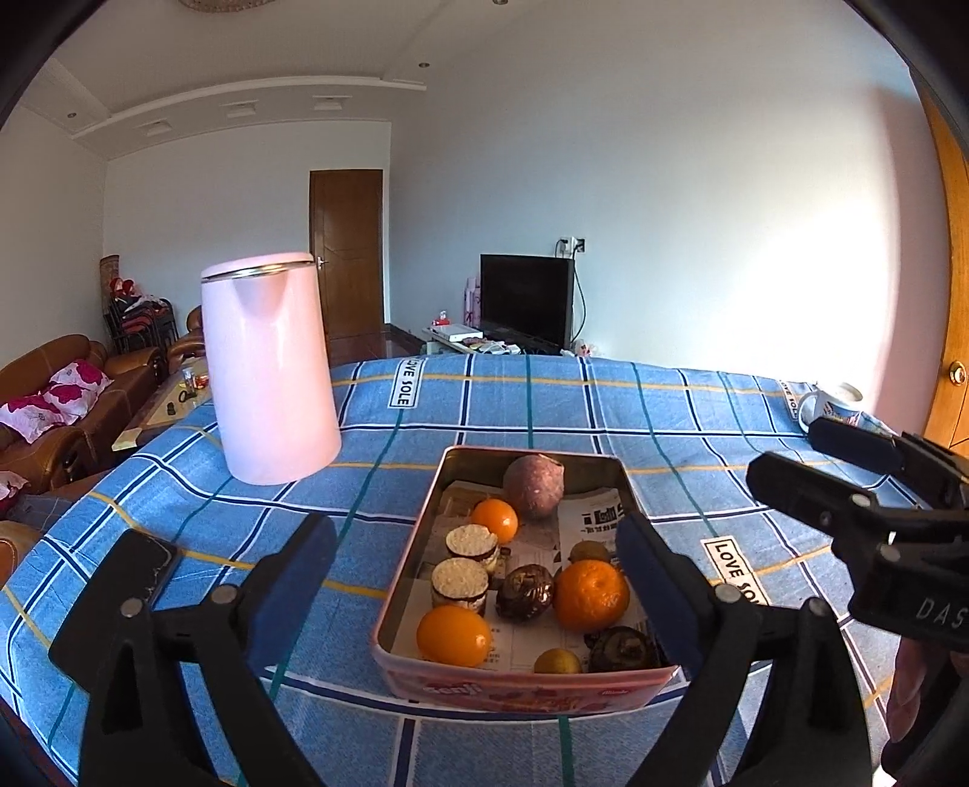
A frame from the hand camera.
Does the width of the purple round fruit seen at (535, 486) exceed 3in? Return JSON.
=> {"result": false}
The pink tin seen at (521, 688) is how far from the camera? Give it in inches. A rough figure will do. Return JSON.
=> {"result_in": 5}
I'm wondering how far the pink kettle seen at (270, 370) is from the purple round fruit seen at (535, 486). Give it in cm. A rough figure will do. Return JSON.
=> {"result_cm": 25}
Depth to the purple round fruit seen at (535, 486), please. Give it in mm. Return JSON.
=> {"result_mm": 268}
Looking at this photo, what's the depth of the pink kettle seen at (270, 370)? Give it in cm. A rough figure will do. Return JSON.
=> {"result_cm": 29}
